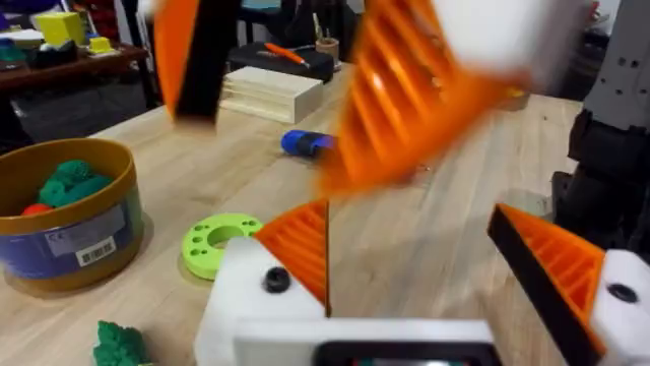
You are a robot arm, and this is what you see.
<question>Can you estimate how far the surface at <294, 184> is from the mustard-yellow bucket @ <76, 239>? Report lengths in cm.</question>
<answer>26.5</answer>
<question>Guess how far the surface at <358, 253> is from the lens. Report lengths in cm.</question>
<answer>40.3</answer>
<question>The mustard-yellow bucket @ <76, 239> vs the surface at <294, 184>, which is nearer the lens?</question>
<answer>mustard-yellow bucket @ <76, 239></answer>
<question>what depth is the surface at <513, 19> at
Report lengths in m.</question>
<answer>0.084</answer>
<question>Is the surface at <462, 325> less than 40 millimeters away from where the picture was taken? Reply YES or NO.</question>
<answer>NO</answer>
